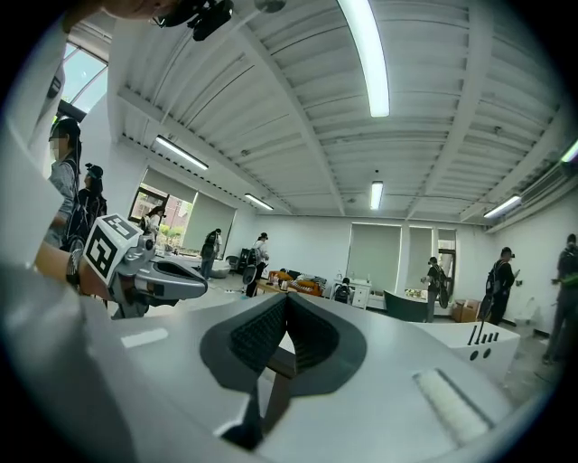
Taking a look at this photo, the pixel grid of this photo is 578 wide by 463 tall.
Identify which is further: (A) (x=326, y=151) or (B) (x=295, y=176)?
(B) (x=295, y=176)

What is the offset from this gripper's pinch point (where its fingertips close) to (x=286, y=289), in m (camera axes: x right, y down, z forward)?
(-0.050, 1.278, 2.594)

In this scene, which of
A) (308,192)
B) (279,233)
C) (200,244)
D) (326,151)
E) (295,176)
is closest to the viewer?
(326,151)

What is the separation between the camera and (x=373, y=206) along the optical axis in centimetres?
282.5

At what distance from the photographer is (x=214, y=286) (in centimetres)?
310.7

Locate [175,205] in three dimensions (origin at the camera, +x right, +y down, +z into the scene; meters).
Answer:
(-3.575, -0.639, 3.549)

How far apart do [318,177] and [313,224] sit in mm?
2271

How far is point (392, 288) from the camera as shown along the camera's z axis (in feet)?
10.709

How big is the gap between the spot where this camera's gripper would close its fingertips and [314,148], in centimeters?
206.8

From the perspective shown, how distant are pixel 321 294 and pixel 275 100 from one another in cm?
449.3

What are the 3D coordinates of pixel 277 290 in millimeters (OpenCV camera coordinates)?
(-241, 1328, 2647)

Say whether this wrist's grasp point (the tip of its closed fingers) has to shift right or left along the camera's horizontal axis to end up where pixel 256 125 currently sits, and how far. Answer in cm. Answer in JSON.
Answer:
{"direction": "left", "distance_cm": 49.1}

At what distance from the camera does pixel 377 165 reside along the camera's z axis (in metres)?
2.037

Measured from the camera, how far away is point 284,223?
5.443m

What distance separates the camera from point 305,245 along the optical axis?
15.784 ft

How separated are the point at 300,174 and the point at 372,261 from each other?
3322 millimetres

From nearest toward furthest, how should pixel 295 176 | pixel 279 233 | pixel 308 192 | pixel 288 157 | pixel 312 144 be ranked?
pixel 312 144, pixel 288 157, pixel 295 176, pixel 308 192, pixel 279 233

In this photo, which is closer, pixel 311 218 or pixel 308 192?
pixel 308 192

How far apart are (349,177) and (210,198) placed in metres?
4.470

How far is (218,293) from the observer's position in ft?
8.968

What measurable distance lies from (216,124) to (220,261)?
418.3cm

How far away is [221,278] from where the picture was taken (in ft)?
13.079

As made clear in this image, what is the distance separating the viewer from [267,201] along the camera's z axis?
481.1cm

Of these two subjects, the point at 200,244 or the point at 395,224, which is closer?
the point at 395,224

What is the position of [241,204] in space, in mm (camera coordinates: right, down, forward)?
(-1966, -874, 5409)

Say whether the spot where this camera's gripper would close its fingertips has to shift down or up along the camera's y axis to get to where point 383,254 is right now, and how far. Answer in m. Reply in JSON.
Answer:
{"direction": "down", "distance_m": 0.813}

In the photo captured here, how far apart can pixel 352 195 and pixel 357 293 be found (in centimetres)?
252.8
